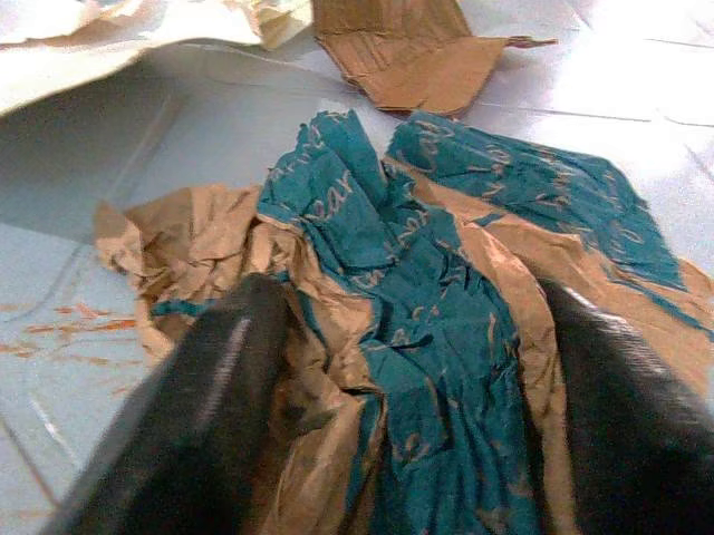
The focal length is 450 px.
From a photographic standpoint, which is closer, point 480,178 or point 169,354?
point 169,354

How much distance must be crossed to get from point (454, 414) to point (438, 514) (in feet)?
0.05

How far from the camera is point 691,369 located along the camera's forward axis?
0.319ft

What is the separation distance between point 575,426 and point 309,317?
5.4 centimetres

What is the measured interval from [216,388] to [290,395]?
0.080 ft

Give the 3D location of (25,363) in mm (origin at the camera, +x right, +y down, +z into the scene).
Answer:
(-67, 22, 93)

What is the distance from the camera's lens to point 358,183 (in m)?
0.12

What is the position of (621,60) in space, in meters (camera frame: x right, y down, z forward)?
(0.130, -0.096, 0.220)

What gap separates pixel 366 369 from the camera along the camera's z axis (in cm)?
8.5

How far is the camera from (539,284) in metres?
0.09

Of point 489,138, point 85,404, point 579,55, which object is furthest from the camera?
point 579,55

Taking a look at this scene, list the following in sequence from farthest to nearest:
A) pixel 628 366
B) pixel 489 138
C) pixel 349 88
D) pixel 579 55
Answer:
1. pixel 579 55
2. pixel 349 88
3. pixel 489 138
4. pixel 628 366

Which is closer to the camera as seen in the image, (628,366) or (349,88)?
(628,366)

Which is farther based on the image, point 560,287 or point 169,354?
point 560,287

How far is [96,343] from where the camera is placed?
9.8 cm

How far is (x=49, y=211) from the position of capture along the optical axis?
0.12 metres

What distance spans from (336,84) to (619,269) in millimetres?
117

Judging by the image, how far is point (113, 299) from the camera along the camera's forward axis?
0.10m

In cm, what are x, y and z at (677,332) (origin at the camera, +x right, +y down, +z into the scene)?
(7.5, 1.7, 10.5)

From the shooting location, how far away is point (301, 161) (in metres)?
0.11

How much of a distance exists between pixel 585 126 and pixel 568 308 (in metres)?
0.12

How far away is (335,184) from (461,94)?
0.09 metres

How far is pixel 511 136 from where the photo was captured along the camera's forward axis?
169mm
